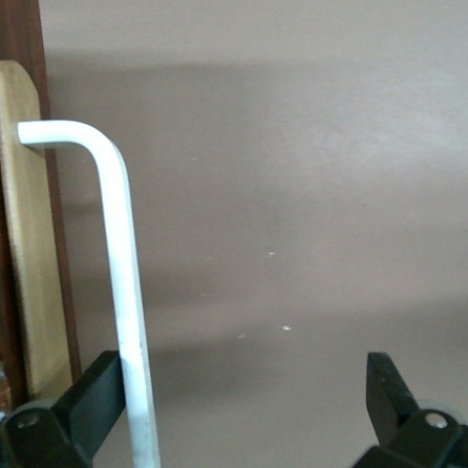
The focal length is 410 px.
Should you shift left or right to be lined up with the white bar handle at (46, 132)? left
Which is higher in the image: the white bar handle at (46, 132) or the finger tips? the white bar handle at (46, 132)
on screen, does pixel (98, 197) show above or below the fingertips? above
